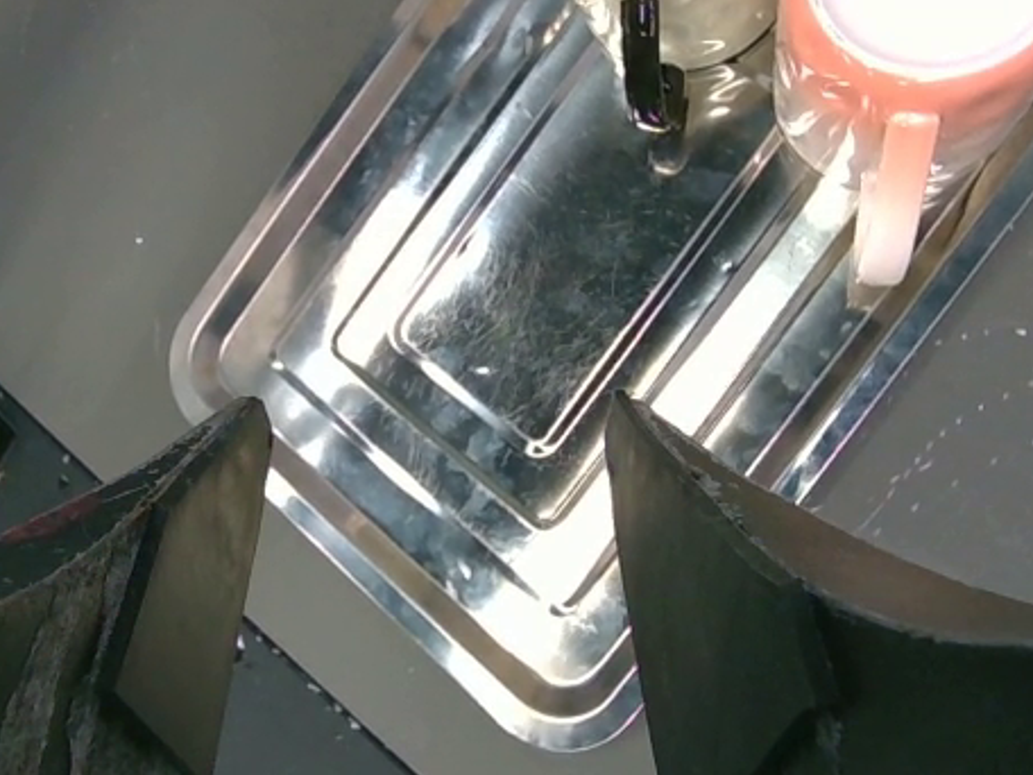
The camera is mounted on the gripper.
> Robot gripper fingers open to 1.8 inches: is the handle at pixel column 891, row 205 too wide to fit between them?
no
> Holding the camera still, in which sideways direction must the handle be moved to be centred in the image?
left
